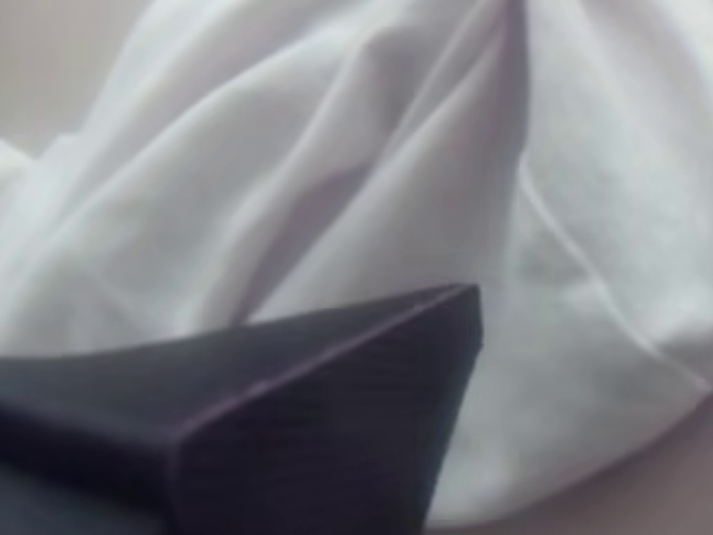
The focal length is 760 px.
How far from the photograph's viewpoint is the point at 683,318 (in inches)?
4.22

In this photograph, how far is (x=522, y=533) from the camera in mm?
162

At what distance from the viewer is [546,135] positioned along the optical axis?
0.11m

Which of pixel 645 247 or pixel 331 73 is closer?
pixel 645 247

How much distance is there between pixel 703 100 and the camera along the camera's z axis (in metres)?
0.11

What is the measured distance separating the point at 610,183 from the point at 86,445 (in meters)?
0.09

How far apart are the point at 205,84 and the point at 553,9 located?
0.09 metres

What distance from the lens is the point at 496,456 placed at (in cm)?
13.5

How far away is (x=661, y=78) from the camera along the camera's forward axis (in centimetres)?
11.1

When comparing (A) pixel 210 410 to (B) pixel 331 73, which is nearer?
(A) pixel 210 410

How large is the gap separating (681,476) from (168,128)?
132 millimetres

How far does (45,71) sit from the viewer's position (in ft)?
1.21

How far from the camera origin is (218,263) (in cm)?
16.4

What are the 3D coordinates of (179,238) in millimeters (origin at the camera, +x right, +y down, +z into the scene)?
(-41, -5, 172)

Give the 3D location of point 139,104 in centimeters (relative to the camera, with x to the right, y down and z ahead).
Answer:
(-5.6, -3.7, 18.3)

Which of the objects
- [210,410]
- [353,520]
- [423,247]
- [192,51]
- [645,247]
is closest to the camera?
[210,410]

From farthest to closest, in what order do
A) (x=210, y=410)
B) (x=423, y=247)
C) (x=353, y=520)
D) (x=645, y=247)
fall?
(x=423, y=247) > (x=645, y=247) > (x=353, y=520) > (x=210, y=410)

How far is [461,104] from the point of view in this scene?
125 millimetres

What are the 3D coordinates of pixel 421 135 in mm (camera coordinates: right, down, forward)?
(11, -23, 129)

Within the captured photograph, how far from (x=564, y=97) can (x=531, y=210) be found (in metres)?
0.02

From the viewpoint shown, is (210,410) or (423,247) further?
(423,247)

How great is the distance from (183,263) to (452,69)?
0.08 m
